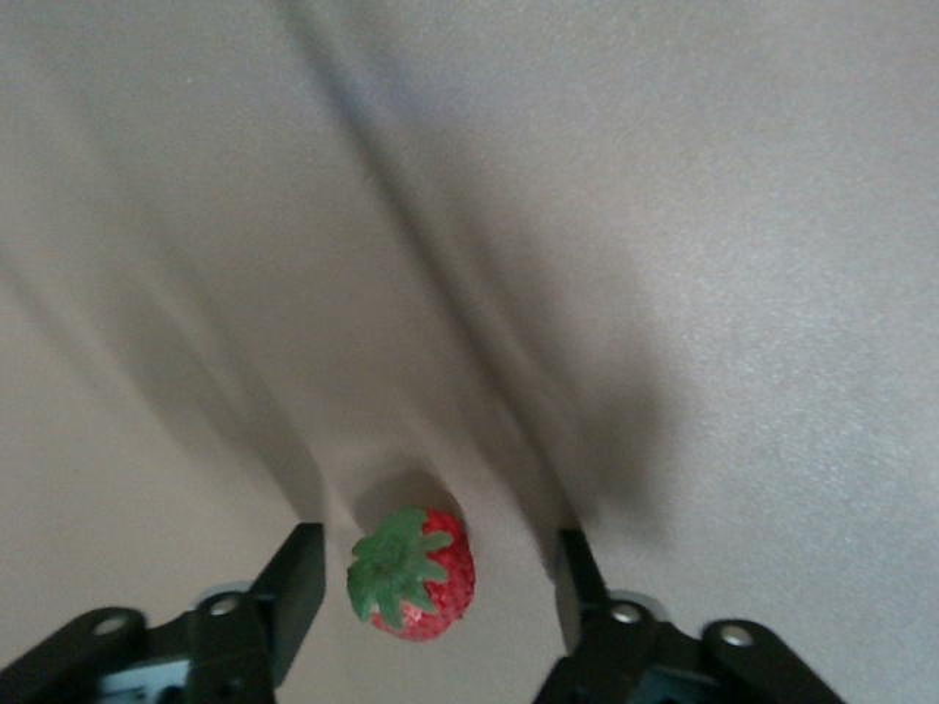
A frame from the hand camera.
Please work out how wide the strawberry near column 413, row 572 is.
3.1 cm
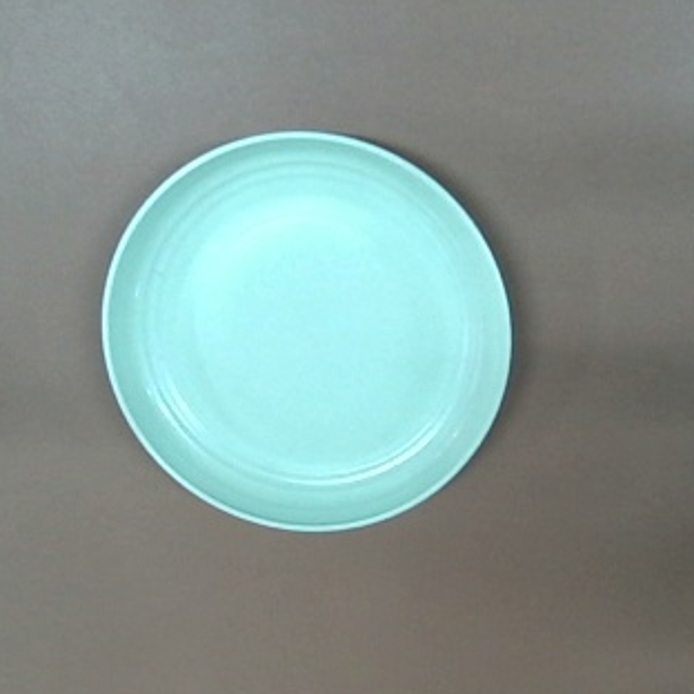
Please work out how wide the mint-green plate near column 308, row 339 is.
19.8 cm
